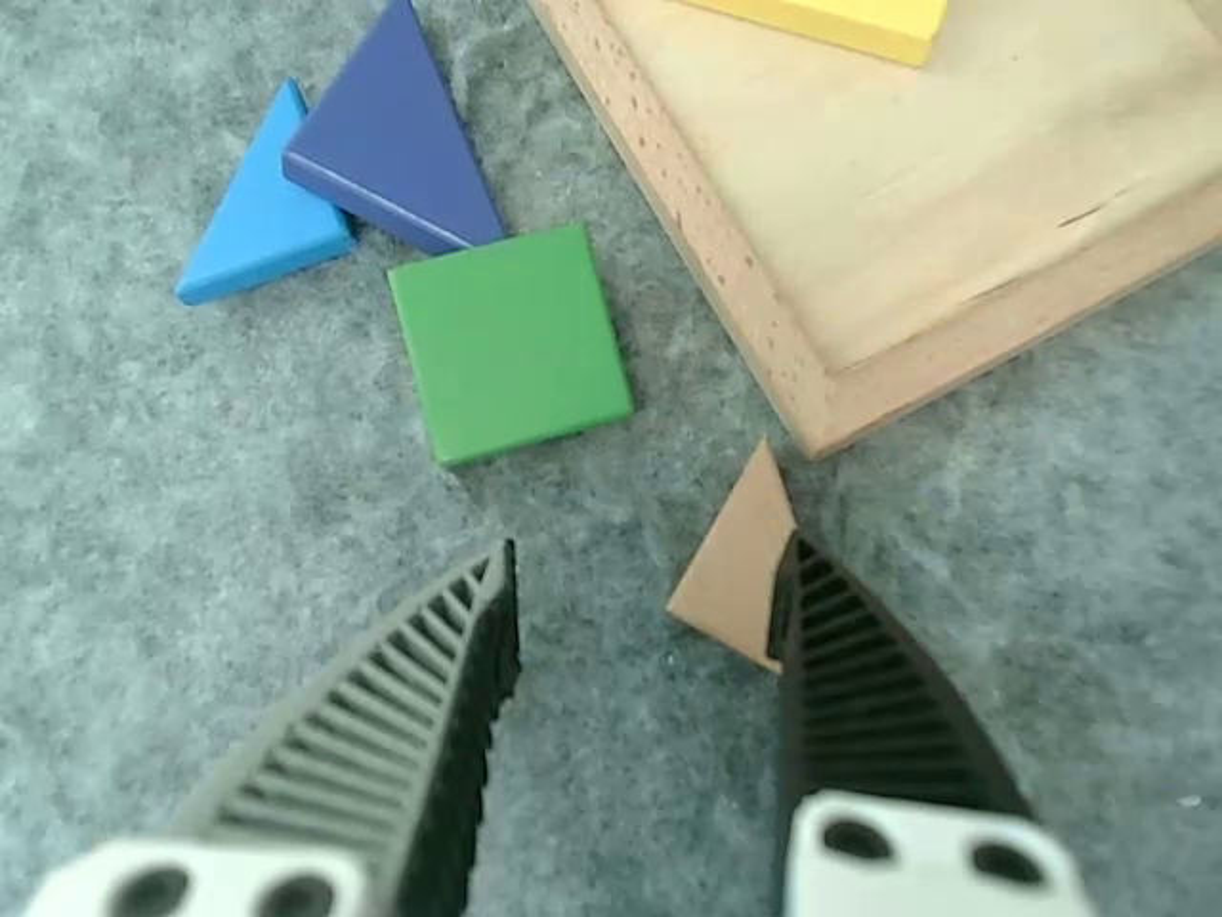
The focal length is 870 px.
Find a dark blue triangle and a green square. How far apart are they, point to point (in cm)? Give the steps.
Dark blue triangle: at (392, 144), depth ≈ 14.5 cm
Green square: at (510, 342), depth ≈ 13.1 cm
Difference in the image plane ≈ 4.0 cm
Depth difference = 14.5 - 13.1 = 1.4 cm
Distance = √(difference in the image plane² + depth difference²) = √(4.0² + 1.4²) = 4.2 cm
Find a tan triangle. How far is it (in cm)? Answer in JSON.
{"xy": [736, 562], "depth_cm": 13.1}
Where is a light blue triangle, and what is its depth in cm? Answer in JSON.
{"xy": [258, 213], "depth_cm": 14.8}
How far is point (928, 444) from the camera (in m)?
0.139
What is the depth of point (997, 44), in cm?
14.9
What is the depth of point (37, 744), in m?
0.138
